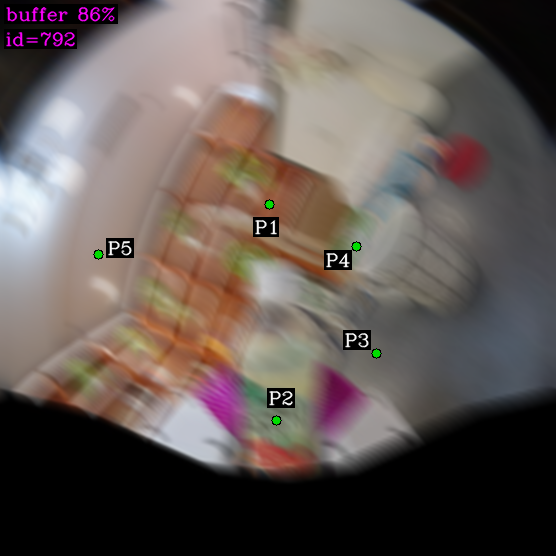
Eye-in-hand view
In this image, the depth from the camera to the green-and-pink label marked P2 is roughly 0.10 metres.
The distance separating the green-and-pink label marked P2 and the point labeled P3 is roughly 0.20 metres.
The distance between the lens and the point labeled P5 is 1.51 metres.
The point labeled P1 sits 2.27 metres from the camera.
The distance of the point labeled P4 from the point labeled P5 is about 2.22 metres.
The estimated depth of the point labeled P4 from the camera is 0.29 metres.
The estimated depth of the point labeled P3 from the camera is 0.26 metres.
